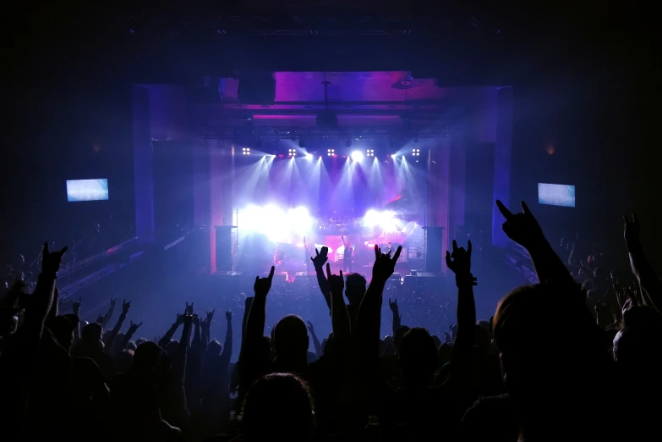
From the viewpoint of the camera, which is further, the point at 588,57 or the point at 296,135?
the point at 296,135

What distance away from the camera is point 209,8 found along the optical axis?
23.7 ft

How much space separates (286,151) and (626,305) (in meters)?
18.8

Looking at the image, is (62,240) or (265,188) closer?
(62,240)

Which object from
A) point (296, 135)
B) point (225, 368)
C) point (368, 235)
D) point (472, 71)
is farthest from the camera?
point (368, 235)

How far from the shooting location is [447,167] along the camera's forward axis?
1628cm

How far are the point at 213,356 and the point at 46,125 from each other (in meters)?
8.93

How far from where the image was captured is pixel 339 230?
2069cm

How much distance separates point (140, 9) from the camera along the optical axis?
7.11 meters

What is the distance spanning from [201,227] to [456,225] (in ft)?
29.7

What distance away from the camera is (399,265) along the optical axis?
16906 millimetres

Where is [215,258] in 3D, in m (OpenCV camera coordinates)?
(-4.43, 1.44, 16.52)

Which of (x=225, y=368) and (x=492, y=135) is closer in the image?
(x=225, y=368)

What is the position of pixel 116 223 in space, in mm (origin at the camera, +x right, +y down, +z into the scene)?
(-6063, 84, 12203)

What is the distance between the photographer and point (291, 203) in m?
24.4

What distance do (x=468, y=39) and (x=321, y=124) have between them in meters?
4.90

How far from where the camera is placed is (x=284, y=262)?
1772 cm

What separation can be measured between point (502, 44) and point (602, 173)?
3140mm

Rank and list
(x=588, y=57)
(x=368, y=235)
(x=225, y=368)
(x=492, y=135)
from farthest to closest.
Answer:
(x=368, y=235) → (x=492, y=135) → (x=588, y=57) → (x=225, y=368)

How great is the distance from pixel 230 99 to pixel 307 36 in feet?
19.8

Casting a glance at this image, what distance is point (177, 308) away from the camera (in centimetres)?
1213

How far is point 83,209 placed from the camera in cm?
1125

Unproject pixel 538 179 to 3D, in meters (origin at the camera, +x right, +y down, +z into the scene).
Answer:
(5.10, -1.03, 10.60)
